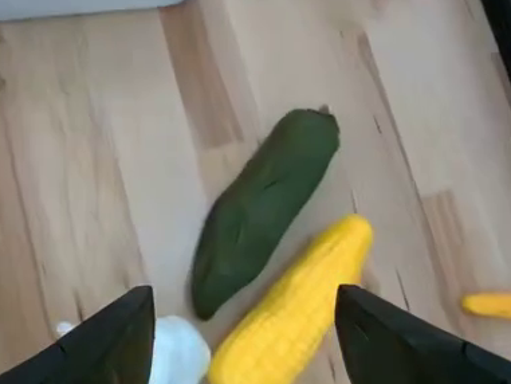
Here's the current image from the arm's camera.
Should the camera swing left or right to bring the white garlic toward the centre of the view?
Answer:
left
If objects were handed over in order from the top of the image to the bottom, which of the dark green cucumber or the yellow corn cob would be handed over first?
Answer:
the dark green cucumber
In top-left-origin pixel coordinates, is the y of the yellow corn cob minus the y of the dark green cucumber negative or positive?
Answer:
positive
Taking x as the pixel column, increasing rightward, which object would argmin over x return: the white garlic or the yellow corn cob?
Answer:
the white garlic
